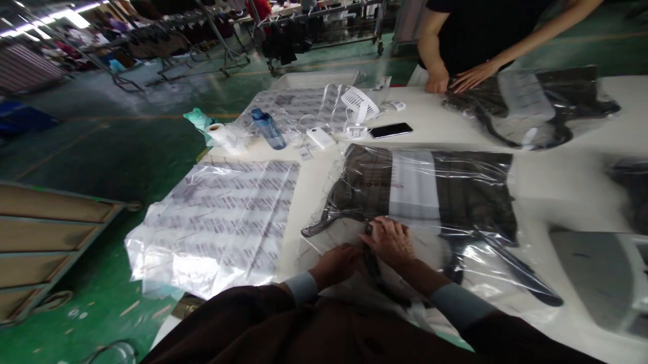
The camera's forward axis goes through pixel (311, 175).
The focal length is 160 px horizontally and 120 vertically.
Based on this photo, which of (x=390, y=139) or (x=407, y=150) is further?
(x=390, y=139)

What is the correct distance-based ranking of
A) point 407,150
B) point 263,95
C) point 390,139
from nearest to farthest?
point 407,150, point 390,139, point 263,95

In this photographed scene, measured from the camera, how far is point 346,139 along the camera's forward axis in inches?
27.05

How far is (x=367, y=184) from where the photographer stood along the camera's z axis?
0.488 meters

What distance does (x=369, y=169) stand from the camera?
0.506 m

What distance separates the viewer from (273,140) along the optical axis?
2.131 ft

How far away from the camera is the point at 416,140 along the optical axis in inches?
23.67

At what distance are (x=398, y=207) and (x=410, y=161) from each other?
201 millimetres

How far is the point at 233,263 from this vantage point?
44.5 centimetres

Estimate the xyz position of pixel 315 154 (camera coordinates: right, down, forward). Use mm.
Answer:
(17, -114, 654)

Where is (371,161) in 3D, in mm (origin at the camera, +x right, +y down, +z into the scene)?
(195, -62, 512)

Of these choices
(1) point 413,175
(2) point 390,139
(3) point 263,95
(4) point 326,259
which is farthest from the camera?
(3) point 263,95

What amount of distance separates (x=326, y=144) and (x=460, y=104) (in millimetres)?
601

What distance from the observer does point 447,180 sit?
1.528 ft

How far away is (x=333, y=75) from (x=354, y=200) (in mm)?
1776

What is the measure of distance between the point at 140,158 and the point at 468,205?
2923 millimetres

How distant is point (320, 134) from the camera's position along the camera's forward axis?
67.5cm

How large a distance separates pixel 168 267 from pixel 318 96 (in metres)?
1.186

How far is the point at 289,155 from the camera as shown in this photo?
0.670 metres

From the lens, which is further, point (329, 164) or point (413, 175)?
point (329, 164)

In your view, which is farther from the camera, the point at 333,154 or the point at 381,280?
the point at 333,154

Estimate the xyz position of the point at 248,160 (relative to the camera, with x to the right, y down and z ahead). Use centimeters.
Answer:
(-27.5, -8.7, 69.2)

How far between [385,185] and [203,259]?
0.619 meters
